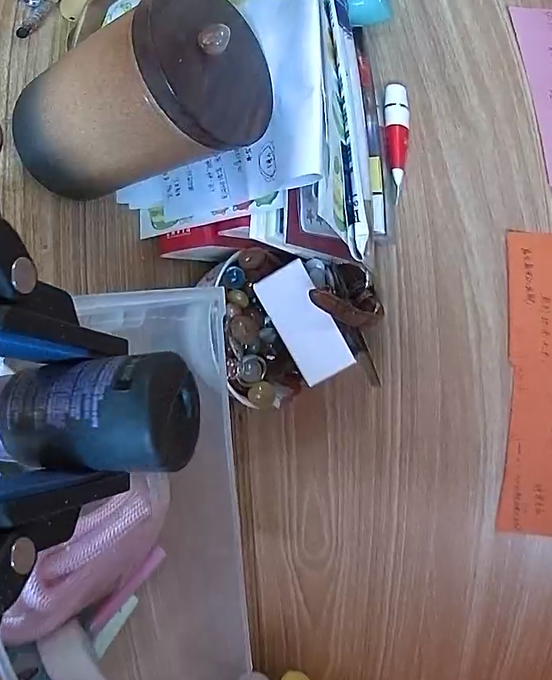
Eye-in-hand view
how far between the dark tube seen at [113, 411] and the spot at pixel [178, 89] 140 millimetres or so.
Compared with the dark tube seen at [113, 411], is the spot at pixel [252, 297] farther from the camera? Yes
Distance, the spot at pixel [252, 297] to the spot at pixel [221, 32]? Roughly 168 millimetres in a straight line.
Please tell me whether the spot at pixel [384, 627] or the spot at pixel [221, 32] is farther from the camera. Looks like the spot at pixel [384, 627].
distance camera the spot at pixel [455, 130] About 300 millimetres from the camera.
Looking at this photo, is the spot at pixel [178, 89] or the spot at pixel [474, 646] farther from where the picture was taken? The spot at pixel [474, 646] is further away.
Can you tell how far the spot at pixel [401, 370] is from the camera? Looks like 335 millimetres.
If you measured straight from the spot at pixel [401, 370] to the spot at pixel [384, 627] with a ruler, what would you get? My estimate is 222 millimetres.
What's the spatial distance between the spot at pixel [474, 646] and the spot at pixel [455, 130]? I get 396 millimetres.
